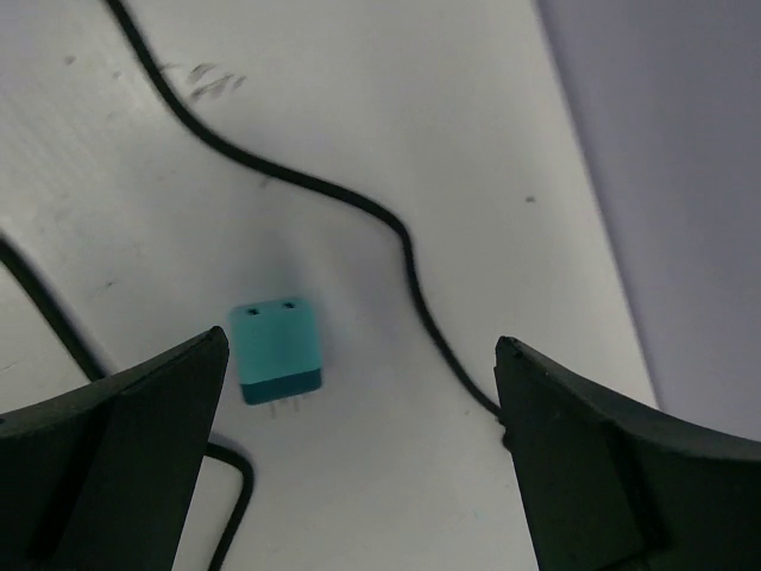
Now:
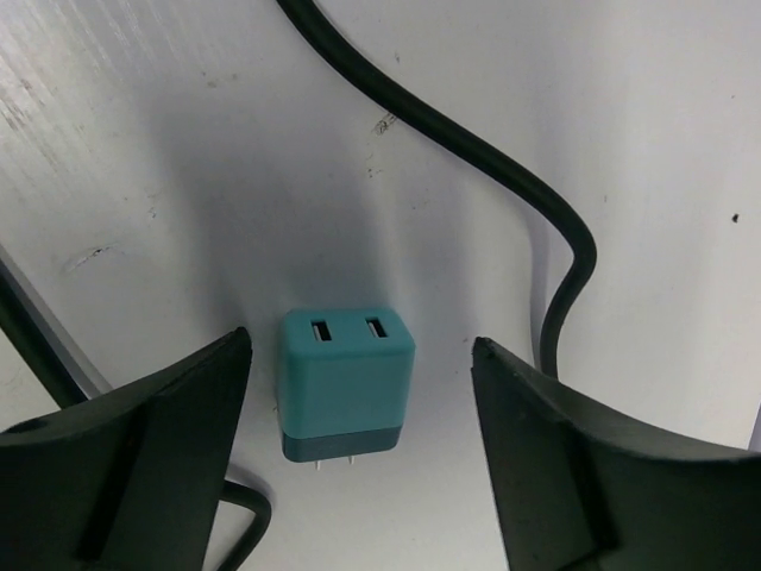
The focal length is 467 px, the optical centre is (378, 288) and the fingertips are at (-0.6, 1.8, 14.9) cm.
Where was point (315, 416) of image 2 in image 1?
[257, 366]
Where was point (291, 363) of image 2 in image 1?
[234, 332]
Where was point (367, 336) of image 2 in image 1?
[280, 309]
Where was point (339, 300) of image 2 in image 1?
[265, 296]
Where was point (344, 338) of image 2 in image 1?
[265, 312]
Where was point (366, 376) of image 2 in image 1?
[283, 332]
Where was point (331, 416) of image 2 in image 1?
[267, 365]
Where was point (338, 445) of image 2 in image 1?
[279, 387]
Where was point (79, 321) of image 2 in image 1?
[102, 330]
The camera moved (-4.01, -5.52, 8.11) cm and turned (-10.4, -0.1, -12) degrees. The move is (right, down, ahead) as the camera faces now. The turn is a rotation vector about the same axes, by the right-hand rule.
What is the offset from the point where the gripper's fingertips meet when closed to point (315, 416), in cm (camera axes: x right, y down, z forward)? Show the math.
Match in image 1: (257, 366)
Lens distortion: small
With the camera's turn undone = (257, 366) rotated by (10.4, 0.1, 12) degrees = (254, 255)
Shift in y = 255 − 416 = -161 px
Pixels from centre = 255 − 288 = -33 px
Depth = (focal length × move down − pixels from centre × move ahead) / shift = (467 × (-5.52) − (-33) × 8.11) / (-161) = (-2577.84 − (-267.63)) / (-161) = -2310.21 / (-161) = 14.3 cm
Right of the camera = (x − centre x) × depth / focal length = (315 − 378) × 14.3 / 467 = -1.9 cm
Down from the camera = (y − centre y) × depth / focal length = (416 − 288) × 14.3 / 467 = 3.9 cm
From the fingertips = (right, down, depth) − fingertips = (-1.9, 3.9, 14.3) − (-0.6, 1.8, 14.9) = (-1.3, 2.1, -0.6) cm
Would closing now pinch that exact spot? yes
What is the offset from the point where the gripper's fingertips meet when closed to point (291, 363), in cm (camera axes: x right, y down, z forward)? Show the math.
Match in image 1: (234, 332)
Lens distortion: small
With the camera's turn undone = (234, 332) rotated by (10.4, 0.1, 12) degrees = (237, 217)
Shift in y = 217 − 363 = -146 px
Pixels from centre = 217 − 288 = -71 px
Depth = (focal length × move down − pixels from centre × move ahead) / shift = (467 × (-5.52) − (-71) × 8.11) / (-146) = (-2577.84 − (-575.81)) / (-146) = -2002.03 / (-146) = 13.7 cm
Right of the camera = (x − centre x) × depth / focal length = (291 − 378) × 13.7 / 467 = -2.6 cm
Down from the camera = (y − centre y) × depth / focal length = (363 − 288) × 13.7 / 467 = 2.2 cm
From the fingertips = (right, down, depth) − fingertips = (-2.6, 2.2, 13.7) − (-0.6, 1.8, 14.9) = (-2.0, 0.4, -1.2) cm
Would closing now pinch that exact spot? yes
